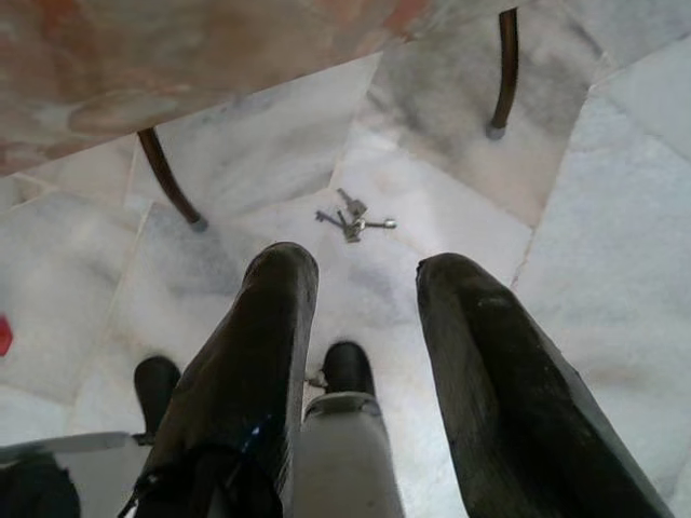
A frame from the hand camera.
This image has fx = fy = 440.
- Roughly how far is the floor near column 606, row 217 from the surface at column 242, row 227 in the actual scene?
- approx. 550 mm
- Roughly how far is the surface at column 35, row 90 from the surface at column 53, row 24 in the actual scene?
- approx. 74 mm
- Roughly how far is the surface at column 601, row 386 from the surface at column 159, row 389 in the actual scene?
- approx. 651 mm
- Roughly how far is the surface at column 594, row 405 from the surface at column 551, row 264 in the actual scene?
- approx. 643 mm
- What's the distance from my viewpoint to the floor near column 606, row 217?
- approx. 638 mm
